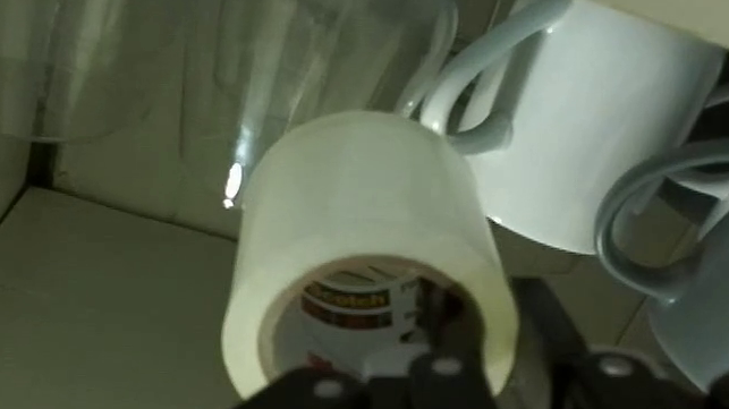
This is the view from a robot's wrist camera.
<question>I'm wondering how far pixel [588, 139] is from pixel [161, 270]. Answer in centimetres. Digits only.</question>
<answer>28.5</answer>
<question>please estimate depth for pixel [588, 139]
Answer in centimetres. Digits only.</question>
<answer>30.4</answer>
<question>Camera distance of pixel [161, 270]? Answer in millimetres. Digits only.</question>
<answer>494</answer>
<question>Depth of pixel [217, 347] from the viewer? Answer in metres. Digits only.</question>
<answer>0.452</answer>
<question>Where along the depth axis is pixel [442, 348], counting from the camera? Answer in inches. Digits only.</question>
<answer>5.6</answer>
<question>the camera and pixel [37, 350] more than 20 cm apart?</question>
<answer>yes</answer>
